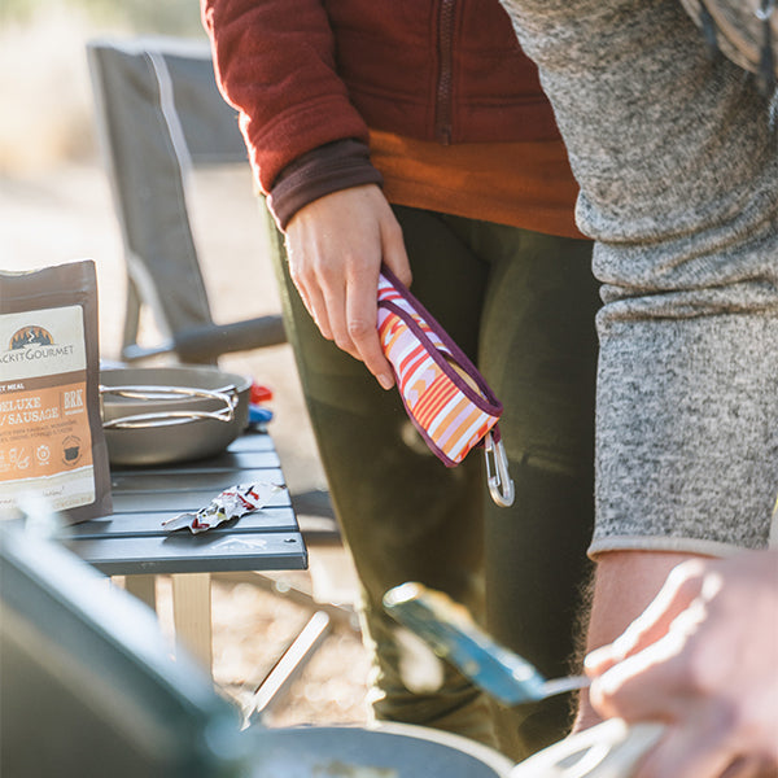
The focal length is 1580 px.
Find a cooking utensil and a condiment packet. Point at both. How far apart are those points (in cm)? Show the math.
Cooking utensil: at (472, 647), depth ≈ 88.4 cm
Condiment packet: at (226, 507), depth ≈ 142.4 cm
Difference in the image plane ≈ 19.7 cm
Depth difference = 142.4 - 88.4 = 54.0 cm
Straight-line distance = √(difference in the image plane² + depth difference²) = √(19.7² + 54.0²) = 57.5 cm
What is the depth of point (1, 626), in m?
0.722
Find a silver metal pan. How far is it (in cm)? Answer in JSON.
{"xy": [171, 412], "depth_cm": 160.2}
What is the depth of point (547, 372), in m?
1.469
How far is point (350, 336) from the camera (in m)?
1.384
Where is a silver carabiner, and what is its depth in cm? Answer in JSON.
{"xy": [498, 472], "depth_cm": 126.3}
